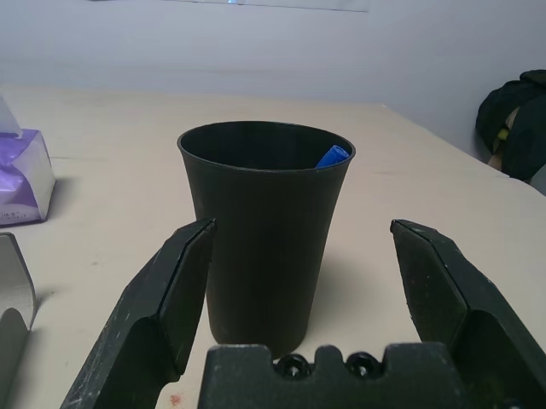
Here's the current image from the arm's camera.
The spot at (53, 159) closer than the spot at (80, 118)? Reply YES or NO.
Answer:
YES
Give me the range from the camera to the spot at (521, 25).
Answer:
It's roughly 1294 millimeters from the lens.
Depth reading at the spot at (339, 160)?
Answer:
142 millimeters from the camera.
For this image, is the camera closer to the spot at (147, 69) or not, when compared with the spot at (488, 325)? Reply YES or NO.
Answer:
NO
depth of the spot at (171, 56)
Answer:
The depth is 1295 millimeters.
